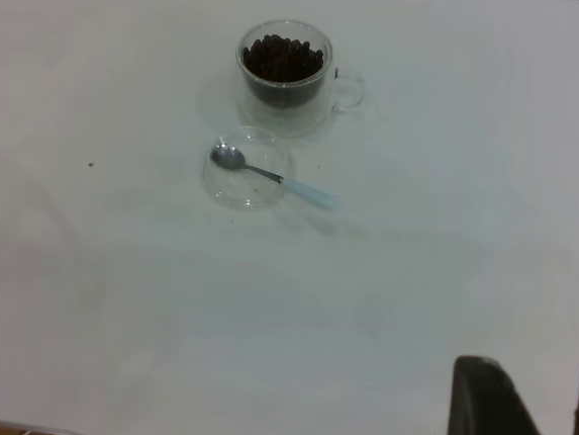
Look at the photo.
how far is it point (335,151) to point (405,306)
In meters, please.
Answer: 0.170 meters.
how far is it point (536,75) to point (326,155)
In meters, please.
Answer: 0.246 meters.
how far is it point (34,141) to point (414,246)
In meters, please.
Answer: 0.369 meters.
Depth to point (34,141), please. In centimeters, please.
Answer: 59.3 centimeters.
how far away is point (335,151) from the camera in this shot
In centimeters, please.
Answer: 59.3 centimeters.
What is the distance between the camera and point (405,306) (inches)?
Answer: 19.9 inches.
